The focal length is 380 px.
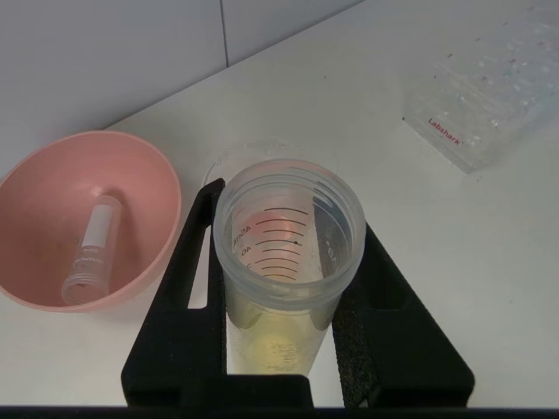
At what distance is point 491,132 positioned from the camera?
0.366 meters

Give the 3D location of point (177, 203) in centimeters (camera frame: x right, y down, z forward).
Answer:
(-7.6, -0.5, 27.3)

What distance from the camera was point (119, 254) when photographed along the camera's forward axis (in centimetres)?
31.8

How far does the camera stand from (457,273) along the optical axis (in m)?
0.335

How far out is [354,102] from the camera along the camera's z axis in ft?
1.384

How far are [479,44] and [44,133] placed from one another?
17.10 inches

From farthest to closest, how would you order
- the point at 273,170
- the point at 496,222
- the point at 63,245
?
the point at 496,222
the point at 63,245
the point at 273,170

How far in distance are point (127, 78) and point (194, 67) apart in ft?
0.263

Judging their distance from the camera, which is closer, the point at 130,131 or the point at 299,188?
the point at 299,188

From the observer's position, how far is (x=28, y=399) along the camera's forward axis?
274 mm

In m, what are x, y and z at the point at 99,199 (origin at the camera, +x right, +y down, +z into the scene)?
(-0.158, -0.009, 0.315)

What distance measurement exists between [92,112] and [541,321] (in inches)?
17.52

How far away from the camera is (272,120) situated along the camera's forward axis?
0.407m

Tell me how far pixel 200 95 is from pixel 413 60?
0.822ft

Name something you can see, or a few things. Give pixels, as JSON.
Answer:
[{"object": "held tube", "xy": [289, 256]}]

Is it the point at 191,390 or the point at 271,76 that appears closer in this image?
the point at 191,390

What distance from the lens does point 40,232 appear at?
0.973ft

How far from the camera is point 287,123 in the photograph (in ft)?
1.331
